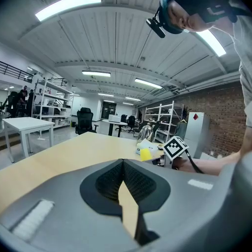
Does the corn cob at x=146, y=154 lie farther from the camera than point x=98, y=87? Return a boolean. False
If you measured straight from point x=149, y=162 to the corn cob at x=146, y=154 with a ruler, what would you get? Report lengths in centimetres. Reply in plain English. About 6.1 cm, straight-line.
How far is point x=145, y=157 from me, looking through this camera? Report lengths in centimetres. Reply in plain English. Looks like 33.5 cm.
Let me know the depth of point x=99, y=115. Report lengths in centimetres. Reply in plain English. Maybe 519.9 cm.
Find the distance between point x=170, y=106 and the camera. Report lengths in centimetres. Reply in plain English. About 315.4 cm.
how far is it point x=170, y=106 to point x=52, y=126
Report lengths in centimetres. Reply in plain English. The distance is about 404.2 cm.
